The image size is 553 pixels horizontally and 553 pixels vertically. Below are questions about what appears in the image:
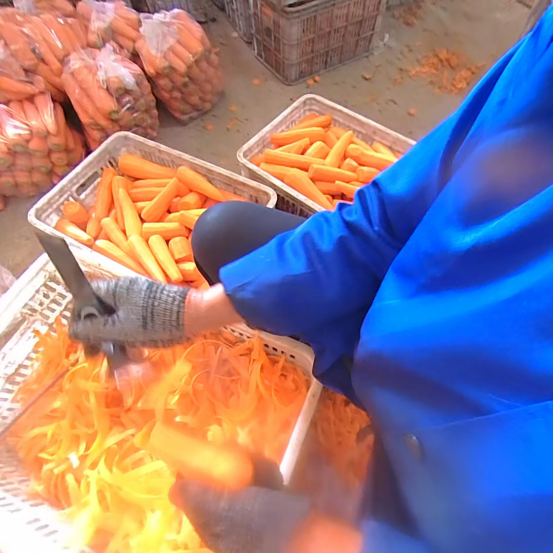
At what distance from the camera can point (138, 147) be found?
36.82 inches

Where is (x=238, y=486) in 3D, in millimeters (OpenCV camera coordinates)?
(-34, 193, 285)

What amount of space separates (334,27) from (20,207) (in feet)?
4.826

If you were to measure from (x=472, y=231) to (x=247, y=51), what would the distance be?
1.981 m

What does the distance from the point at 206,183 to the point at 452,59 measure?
1475 millimetres

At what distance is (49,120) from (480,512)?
54.69 inches

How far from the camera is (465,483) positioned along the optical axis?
21.6cm

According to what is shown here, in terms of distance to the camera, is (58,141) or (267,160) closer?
(267,160)

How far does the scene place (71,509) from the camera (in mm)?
510

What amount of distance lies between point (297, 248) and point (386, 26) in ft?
6.091

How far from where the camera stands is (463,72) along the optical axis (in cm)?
142.6

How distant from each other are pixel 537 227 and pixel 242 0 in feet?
6.905

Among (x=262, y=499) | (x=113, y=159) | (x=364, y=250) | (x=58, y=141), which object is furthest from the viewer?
(x=58, y=141)

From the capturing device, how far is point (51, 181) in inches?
43.69

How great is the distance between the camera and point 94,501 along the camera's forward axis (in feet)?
1.639

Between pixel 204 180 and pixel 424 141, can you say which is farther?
pixel 204 180

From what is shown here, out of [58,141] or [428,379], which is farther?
[58,141]

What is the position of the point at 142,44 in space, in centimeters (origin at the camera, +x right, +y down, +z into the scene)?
(-48.2, -83.3, 111.3)

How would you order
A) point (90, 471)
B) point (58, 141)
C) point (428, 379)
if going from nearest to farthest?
point (428, 379) < point (90, 471) < point (58, 141)

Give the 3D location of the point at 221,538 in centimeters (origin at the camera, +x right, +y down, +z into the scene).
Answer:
(-4.5, 21.7, 25.7)

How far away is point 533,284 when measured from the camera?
0.560ft

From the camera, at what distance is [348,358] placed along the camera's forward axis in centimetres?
38.7

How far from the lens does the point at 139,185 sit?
881 millimetres
